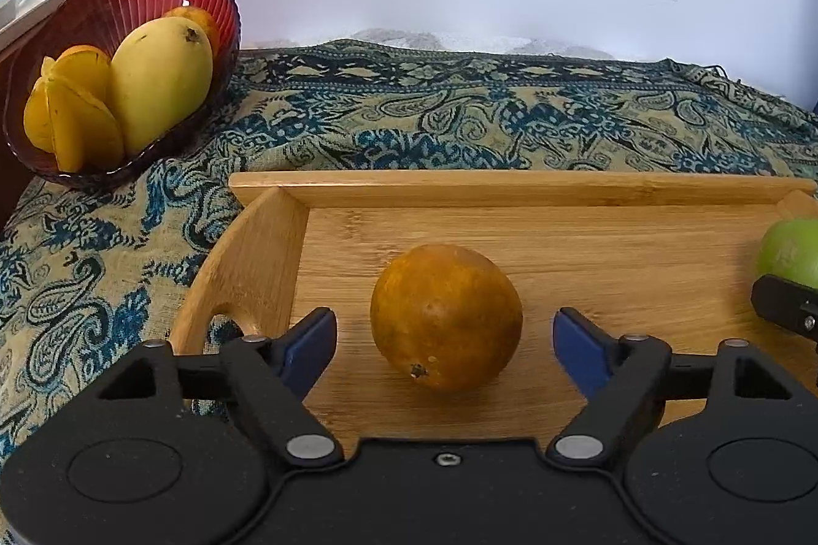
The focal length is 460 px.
To widen the gap between the orange fruit at (444, 308) and the green fruit at (812, 252) by moving only the orange fruit at (444, 308), should it be shoved right or left in the image?
left
If the robot turns its camera a little to the left, does the patterned cloth at (83, 275) move toward the middle of the view?
yes
From the camera's view, which side of the orange fruit at (444, 308) faces away from the green fruit at (812, 252), left or right, so a sideways reach there won't hit the green fruit at (812, 252)?
left
